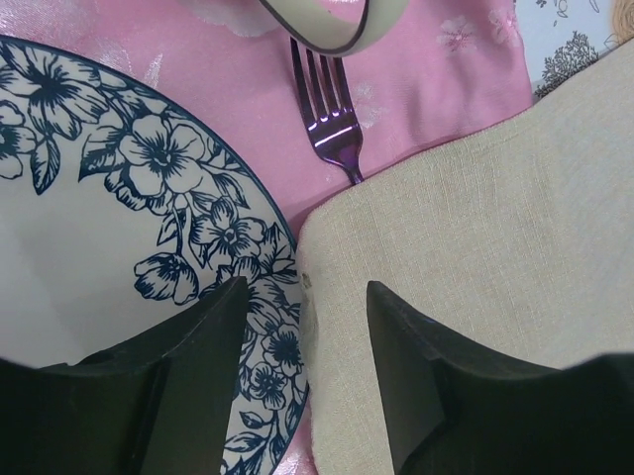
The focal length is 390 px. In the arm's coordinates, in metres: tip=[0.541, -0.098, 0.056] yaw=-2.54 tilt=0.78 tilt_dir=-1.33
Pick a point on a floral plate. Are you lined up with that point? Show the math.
Floral plate: pixel (133, 212)
Spot straight below the gripper: (300, 283)
Offset right in the picture ≈ -0.061 m
Offset up in the picture ≈ 0.030 m
Picture right, in the arm's axes = (cos(yaw), sin(yaw)) = (cos(-2.54), sin(-2.54)) = (-0.824, -0.566)
Picture up, in the arm's axes = (-sin(yaw), cos(yaw)) = (0.566, -0.824)
Move = offset right * picture right + offset up * picture up = -0.061 * (-0.824, -0.566) + 0.030 * (0.566, -0.824) = (0.067, 0.010) m
Goal = tip + move = (0.541, -0.098) + (0.067, 0.010) = (0.608, -0.088) m
Distance to move = sqrt(0.067^2 + 0.010^2) = 0.068 m
Lined up (within 0.02 m)? 0.068 >= 0.02, so no
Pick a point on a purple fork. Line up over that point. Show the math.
Purple fork: pixel (329, 116)
Spot straight below the gripper: (300, 283)
Offset right in the picture ≈ 0.018 m
Offset up in the picture ≈ 0.069 m
Picture right, in the arm's axes = (cos(yaw), sin(yaw)) = (cos(-2.54), sin(-2.54)) = (-0.824, -0.566)
Picture up, in the arm's axes = (-sin(yaw), cos(yaw)) = (0.566, -0.824)
Move = offset right * picture right + offset up * picture up = 0.018 * (-0.824, -0.566) + 0.069 * (0.566, -0.824) = (0.024, -0.067) m
Goal = tip + move = (0.541, -0.098) + (0.024, -0.067) = (0.565, -0.165) m
Distance to move = sqrt(0.024^2 + (-0.067)^2) = 0.071 m
Lined up before the move (within 0.02 m)? 0.071 >= 0.02, so no
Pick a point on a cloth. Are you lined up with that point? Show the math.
Cloth: pixel (446, 76)
Spot straight below the gripper: (300, 283)
Offset right in the picture ≈ 0.071 m
Offset up in the picture ≈ 0.088 m
Picture right, in the arm's axes = (cos(yaw), sin(yaw)) = (cos(-2.54), sin(-2.54)) = (-0.824, -0.566)
Picture up, in the arm's axes = (-sin(yaw), cos(yaw)) = (0.566, -0.824)
Move = offset right * picture right + offset up * picture up = 0.071 * (-0.824, -0.566) + 0.088 * (0.566, -0.824) = (-0.009, -0.113) m
Goal = tip + move = (0.541, -0.098) + (-0.009, -0.113) = (0.532, -0.211) m
Distance to move = sqrt((-0.009)^2 + (-0.113)^2) = 0.113 m
Lined up (within 0.02 m)? 0.113 >= 0.02, so no
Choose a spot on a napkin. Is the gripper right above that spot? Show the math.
Napkin: pixel (500, 230)
Spot straight below the gripper: (300, 283)
Offset right in the picture ≈ 0.116 m
Offset up in the picture ≈ 0.016 m
Picture right, in the arm's axes = (cos(yaw), sin(yaw)) = (cos(-2.54), sin(-2.54)) = (-0.824, -0.566)
Picture up, in the arm's axes = (-sin(yaw), cos(yaw)) = (0.566, -0.824)
Move = offset right * picture right + offset up * picture up = 0.116 * (-0.824, -0.566) + 0.016 * (0.566, -0.824) = (-0.087, -0.079) m
Goal = tip + move = (0.541, -0.098) + (-0.087, -0.079) = (0.454, -0.177) m
Distance to move = sqrt((-0.087)^2 + (-0.079)^2) = 0.118 m
Lined up (within 0.02 m)? 0.118 >= 0.02, so no
